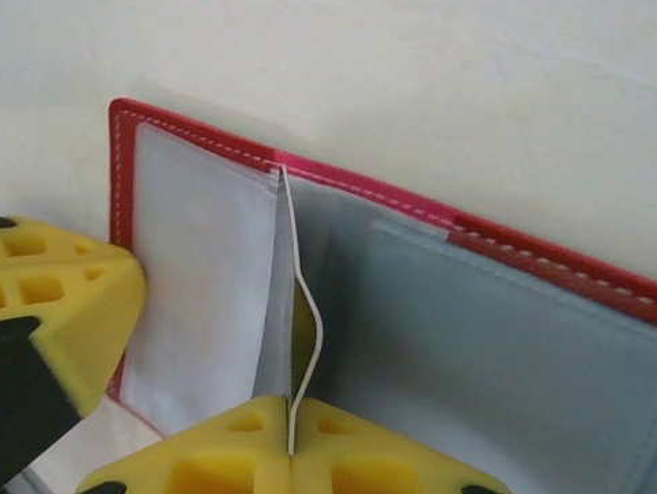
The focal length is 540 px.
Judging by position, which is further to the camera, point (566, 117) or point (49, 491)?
point (49, 491)

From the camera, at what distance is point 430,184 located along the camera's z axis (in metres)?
0.104

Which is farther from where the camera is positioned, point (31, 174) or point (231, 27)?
point (31, 174)

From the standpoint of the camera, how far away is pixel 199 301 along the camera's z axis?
0.144 m

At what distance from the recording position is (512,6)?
0.293 ft

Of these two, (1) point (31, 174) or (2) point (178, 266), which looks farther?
(1) point (31, 174)

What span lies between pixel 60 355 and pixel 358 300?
2.77 inches

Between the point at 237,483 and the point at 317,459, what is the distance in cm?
1.2

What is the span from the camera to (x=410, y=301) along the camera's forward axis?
10.8cm

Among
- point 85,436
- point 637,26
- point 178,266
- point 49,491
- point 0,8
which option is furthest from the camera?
point 49,491

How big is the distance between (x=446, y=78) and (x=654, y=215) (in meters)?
0.040

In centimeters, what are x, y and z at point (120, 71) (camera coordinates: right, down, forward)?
(-6.1, -5.2, 15.2)

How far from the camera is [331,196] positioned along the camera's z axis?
11.5cm

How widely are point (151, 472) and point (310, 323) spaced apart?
1.49 inches

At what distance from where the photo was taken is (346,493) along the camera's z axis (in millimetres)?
74

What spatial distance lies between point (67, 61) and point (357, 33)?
0.364 ft

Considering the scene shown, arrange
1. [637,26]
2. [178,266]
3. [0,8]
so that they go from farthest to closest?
[0,8] → [178,266] → [637,26]

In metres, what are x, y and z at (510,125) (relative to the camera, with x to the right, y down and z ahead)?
(0.031, -0.021, 0.093)

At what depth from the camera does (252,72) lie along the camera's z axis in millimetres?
123

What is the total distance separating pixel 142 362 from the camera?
0.556 ft

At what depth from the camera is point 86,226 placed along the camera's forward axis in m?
0.179

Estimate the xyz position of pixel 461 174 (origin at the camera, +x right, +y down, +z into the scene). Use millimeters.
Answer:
(24, -13, 100)

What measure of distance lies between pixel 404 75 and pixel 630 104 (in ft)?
0.125
